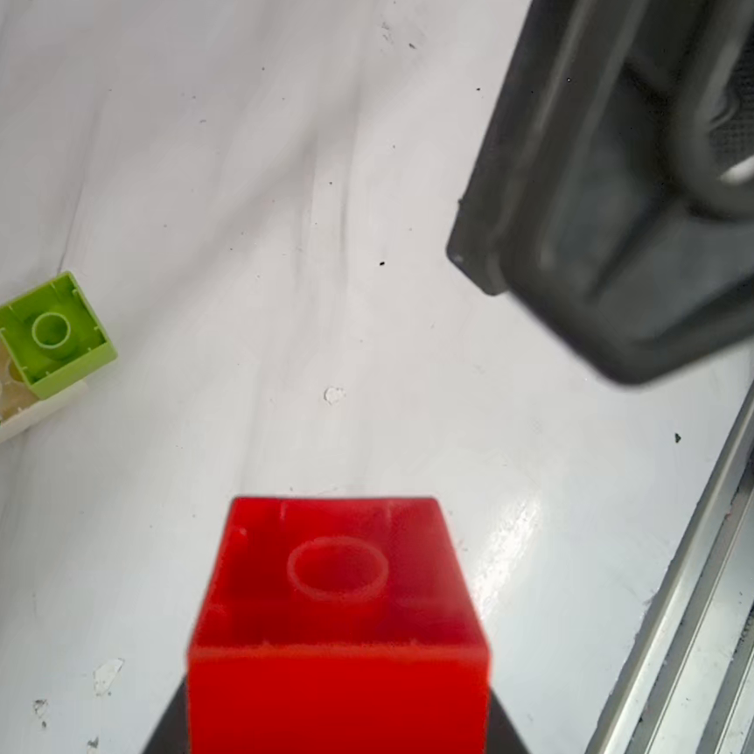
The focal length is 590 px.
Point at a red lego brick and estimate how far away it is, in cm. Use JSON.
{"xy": [337, 653], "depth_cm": 6.3}
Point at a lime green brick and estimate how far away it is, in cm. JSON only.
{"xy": [51, 332], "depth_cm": 21.3}
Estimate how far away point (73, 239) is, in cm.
26.5
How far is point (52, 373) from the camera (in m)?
0.21
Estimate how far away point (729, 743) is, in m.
0.27
